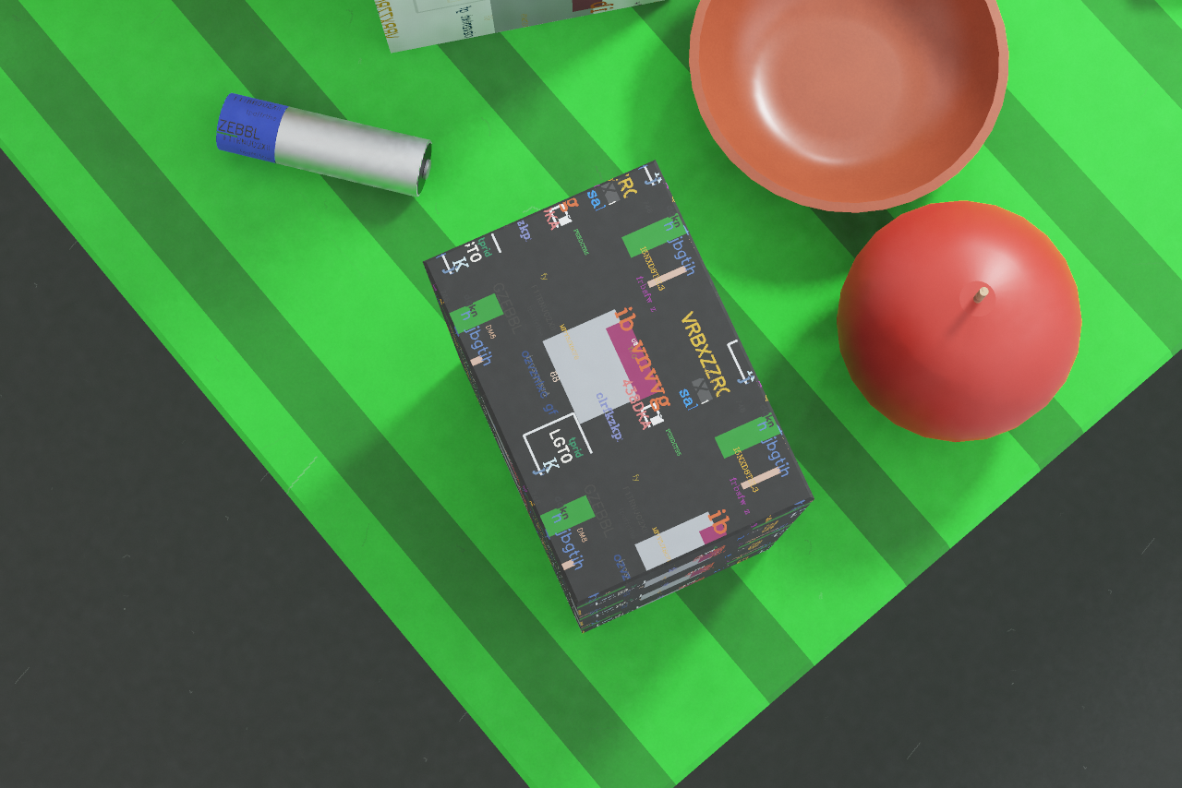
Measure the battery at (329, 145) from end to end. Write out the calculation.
Physical size ~ 6.7 cm
Edges: (219, 119), (429, 170)
Size in pixels = sqrt((429 - 219)**2 + (170 - 119)**2) = 216 px
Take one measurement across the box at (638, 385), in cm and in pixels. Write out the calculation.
Physical size ~ 6.4 cm
Edges: (499, 448), (739, 341)
Size in pixels = sqrt((739 - 499)**2 + (448 - 341)**2) = 263 px
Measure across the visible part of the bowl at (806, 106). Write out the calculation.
Physical size ~ 9.3 cm
Edges: (698, 106), (1001, 106)
Size in pixels = 1001 - 698 = 303 px
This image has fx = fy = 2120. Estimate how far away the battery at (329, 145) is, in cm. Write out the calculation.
Distance from the camera = focal length * physical size / size in pixels = 2120 * 6.7 / 216 = 65.8 cm
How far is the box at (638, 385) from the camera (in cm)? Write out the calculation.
Distance from the camera = focal length * physical size / size in pixels = 2120 * 6.4 / 263 = 51.6 cm
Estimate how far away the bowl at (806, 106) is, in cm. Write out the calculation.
Distance from the camera = focal length * physical size / size in pixels = 2120 * 9.3 / 303 = 65.1 cm
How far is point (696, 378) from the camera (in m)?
0.517
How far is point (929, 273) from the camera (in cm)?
60.3
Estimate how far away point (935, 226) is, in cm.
61.1
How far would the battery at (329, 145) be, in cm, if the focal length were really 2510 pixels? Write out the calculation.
Distance from the camera = focal length * physical size / size in pixels = 2510 * 6.7 / 216 = 77.9 cm
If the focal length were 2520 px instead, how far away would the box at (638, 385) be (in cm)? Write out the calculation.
Distance from the camera = focal length * physical size / size in pixels = 2520 * 6.4 / 263 = 61.3 cm
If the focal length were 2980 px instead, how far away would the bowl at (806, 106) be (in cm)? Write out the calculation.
Distance from the camera = focal length * physical size / size in pixels = 2980 * 9.3 / 303 = 91.5 cm
